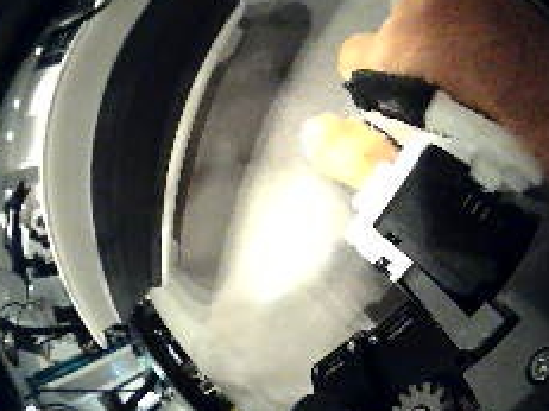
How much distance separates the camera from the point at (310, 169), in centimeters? 10.8 cm, roughly.
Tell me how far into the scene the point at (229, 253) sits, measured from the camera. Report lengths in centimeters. That's 15.2 cm.
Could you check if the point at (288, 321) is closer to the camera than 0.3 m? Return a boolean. True
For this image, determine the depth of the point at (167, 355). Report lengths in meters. Estimated at 0.304 m.
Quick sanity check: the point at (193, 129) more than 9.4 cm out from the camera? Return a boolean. True
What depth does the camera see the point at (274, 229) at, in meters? Estimated at 0.124 m.
